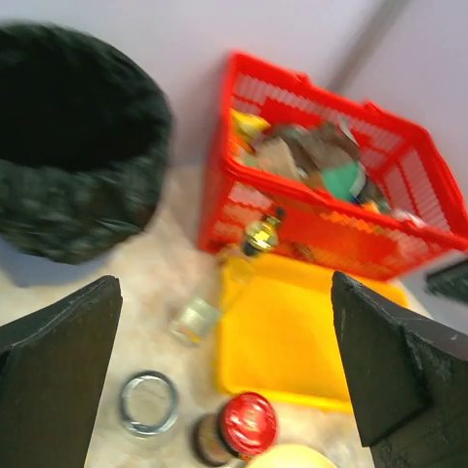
**Question:** Suppose the wrist-camera picture is spun 180 degrees. Of the red-lidded jar or the bottle located at 193,314, which ends up closer to the image's bottom?
**Answer:** The bottle.

**Question:** If objects were handed over in order from the top of the image to the bottom, which of the bottle located at 193,314 or the red-lidded jar would be handed over last?
**Answer:** The red-lidded jar.

